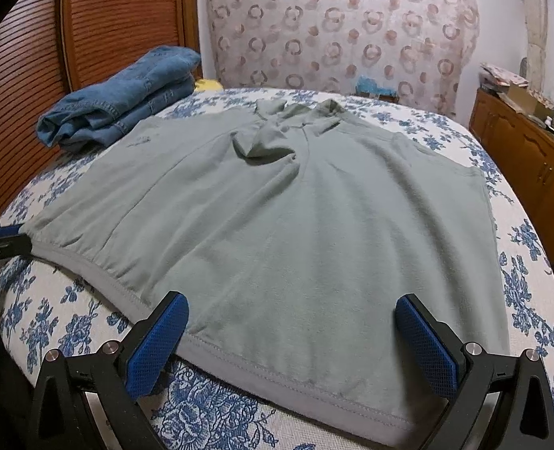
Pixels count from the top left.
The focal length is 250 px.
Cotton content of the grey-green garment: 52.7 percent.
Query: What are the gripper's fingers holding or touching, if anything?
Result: The grey-green garment
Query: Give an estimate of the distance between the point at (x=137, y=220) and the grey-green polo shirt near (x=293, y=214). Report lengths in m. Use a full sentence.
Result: The grey-green polo shirt near (x=293, y=214) lies at a distance from the point at (x=137, y=220) of about 0.111 m.
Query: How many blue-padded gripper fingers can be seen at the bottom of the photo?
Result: Two
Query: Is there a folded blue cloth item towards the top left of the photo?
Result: Yes, a folded blue cloth item lies towards the top left.
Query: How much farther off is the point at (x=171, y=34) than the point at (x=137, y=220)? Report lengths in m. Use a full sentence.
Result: Along the depth axis, the point at (x=171, y=34) lies beyond the point at (x=137, y=220) by 0.725 m.
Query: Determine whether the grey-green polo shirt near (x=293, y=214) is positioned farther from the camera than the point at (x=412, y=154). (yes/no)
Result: No.
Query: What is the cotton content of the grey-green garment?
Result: 52.7 percent
